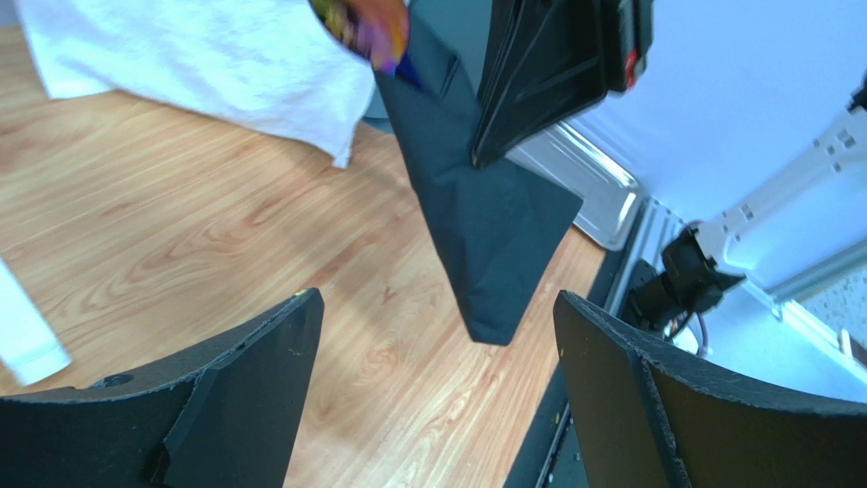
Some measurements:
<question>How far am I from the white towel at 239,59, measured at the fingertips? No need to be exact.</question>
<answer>Something like 42 cm.</answer>
